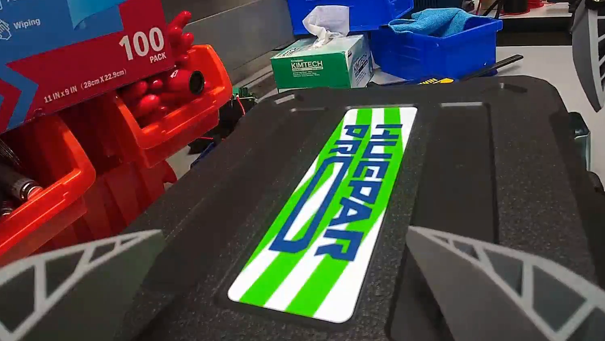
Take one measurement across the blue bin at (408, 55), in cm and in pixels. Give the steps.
Real span: about 18.3 cm
Opposite edges: (373, 59), (496, 43)
Span in the image = sqrt((496 - 373)^2 + (59 - 43)^2) = 124 px
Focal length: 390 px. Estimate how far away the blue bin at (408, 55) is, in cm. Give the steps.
Distance from the camera = focal length * real span / span in the image = 390 * 18.3 / 124 = 57.6 cm
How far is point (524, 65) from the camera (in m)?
0.550
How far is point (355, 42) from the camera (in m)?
0.567
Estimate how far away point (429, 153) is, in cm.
17.4
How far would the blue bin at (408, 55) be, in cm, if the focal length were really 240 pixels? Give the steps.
Distance from the camera = focal length * real span / span in the image = 240 * 18.3 / 124 = 35.4 cm
